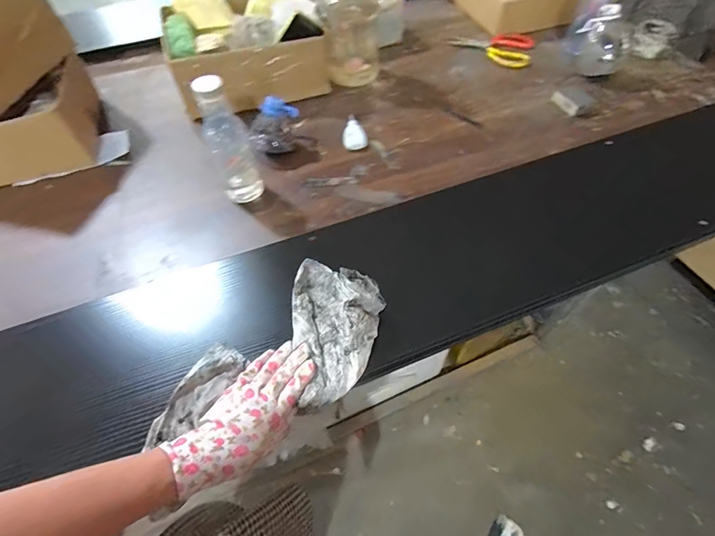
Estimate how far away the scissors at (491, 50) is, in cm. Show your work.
Opposite edges: (448, 43), (533, 43)
Physical span parallel to the image plane ≈ 20.7 cm
Span in the image = 533 - 448 = 85 px
Focal length ≈ 390 px
Distance from the camera = focal length * physical span / span in the image = 390 * 20.7 / 85 = 95.0 cm
